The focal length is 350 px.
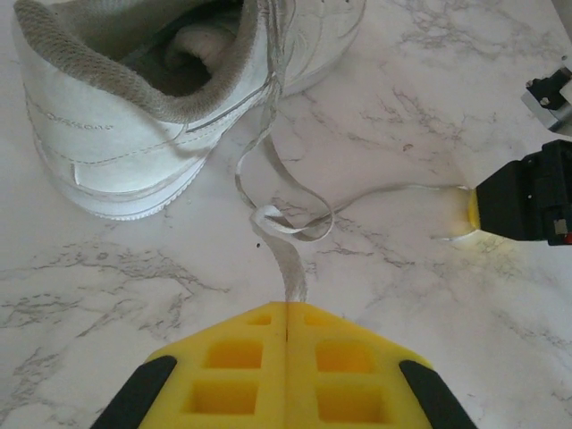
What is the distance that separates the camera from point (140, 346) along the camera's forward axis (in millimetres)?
182

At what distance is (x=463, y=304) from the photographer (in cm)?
28.1

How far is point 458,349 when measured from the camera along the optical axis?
0.27m

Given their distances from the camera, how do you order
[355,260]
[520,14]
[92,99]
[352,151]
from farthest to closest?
1. [520,14]
2. [352,151]
3. [355,260]
4. [92,99]

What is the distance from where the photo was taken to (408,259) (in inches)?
10.72

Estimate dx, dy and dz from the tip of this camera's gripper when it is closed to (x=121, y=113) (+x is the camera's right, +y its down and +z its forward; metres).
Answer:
(-0.055, -0.063, 0.021)

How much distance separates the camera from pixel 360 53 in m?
0.33

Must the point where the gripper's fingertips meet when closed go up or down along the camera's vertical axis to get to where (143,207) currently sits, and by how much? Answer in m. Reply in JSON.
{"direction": "up", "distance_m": 0.033}

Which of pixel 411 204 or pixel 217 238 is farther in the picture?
pixel 411 204

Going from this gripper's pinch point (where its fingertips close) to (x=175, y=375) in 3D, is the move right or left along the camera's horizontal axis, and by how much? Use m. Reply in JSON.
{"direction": "left", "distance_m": 0.020}

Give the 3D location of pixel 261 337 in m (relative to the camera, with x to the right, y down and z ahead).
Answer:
(-0.005, 0.026, 0.072)

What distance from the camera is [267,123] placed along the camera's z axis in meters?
0.26

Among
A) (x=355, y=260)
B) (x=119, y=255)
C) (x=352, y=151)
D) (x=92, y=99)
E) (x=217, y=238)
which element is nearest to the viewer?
(x=92, y=99)

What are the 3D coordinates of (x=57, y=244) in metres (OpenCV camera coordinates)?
(-0.119, 0.016, 0.181)

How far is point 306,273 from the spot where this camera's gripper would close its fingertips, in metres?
0.14

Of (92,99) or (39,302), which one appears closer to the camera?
(92,99)

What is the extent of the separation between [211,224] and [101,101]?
117 millimetres

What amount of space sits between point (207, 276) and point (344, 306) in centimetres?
9.5

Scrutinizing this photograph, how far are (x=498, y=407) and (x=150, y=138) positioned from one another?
0.30 meters

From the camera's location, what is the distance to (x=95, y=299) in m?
0.18

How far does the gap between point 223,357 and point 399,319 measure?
0.21m

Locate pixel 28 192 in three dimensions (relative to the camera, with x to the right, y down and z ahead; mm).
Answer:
(-136, -11, 183)

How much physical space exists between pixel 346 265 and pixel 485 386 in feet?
0.48

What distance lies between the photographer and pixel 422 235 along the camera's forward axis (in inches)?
11.29

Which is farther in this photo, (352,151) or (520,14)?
(520,14)

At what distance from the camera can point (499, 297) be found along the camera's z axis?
0.30m

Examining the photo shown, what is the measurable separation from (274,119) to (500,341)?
0.26m
